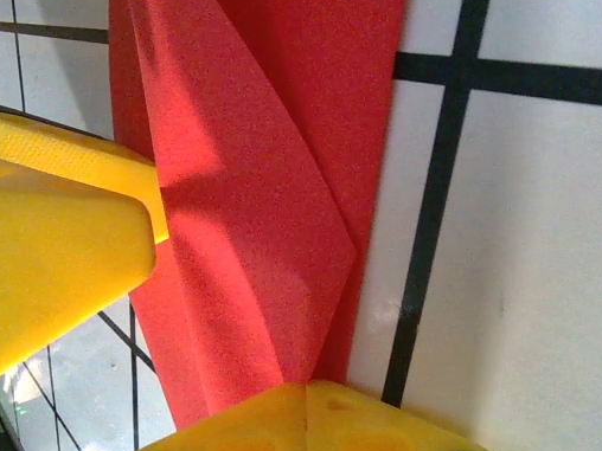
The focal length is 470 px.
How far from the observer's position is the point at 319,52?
8.0cm

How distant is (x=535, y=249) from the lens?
0.061 metres

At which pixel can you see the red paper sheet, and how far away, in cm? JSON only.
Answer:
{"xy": [258, 123], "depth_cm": 9.0}

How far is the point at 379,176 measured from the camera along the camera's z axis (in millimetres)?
76

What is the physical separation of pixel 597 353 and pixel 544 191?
0.83 inches

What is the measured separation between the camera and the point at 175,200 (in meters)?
0.111

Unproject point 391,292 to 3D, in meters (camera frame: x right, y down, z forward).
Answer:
(0.015, 0.011, 0.079)

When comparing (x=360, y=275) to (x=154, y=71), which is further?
(x=154, y=71)

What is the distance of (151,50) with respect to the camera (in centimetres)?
10.9

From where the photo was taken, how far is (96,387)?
0.649ft

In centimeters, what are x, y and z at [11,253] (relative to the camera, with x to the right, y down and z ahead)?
(-4.3, 0.4, 6.9)

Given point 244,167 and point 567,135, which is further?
point 244,167

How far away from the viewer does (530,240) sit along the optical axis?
61 mm

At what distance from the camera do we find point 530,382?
65mm

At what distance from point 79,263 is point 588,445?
0.260ft

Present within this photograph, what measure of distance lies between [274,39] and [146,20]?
1.63 inches

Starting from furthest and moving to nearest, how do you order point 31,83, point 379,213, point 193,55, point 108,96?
point 31,83 > point 108,96 > point 193,55 > point 379,213
